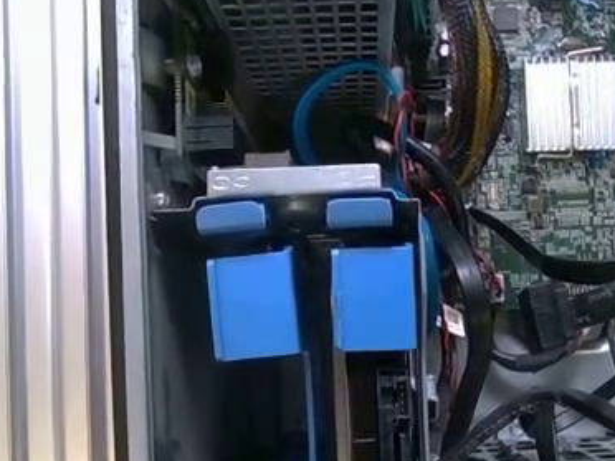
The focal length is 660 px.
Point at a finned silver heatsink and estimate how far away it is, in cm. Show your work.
Position in the image: (572, 95)
Edge pixels: (572, 59), (575, 149)
Size in the image = √((575 - 572)² + (149 - 59)²) = 90 px
Real size ≈ 4.2 cm
Distance from the camera = focal length · real size / size in the image = 660 · 4.2 / 90 = 30.8 cm
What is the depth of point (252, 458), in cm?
28.2
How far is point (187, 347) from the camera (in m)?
0.20
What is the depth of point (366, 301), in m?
0.16
